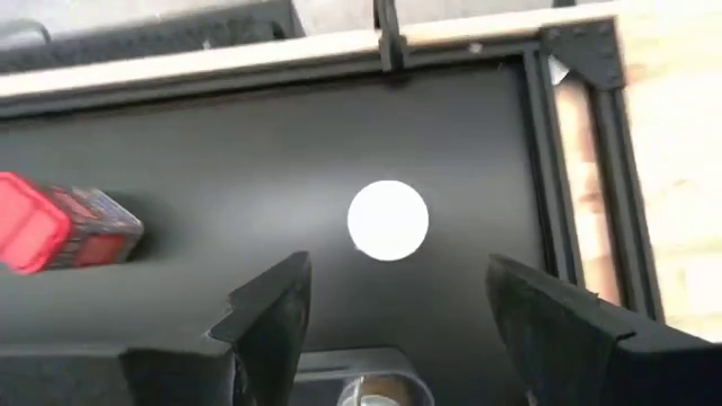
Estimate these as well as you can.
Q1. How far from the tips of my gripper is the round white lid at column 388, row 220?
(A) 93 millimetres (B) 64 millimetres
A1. A

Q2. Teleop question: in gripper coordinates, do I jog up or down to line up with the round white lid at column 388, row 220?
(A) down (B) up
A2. A

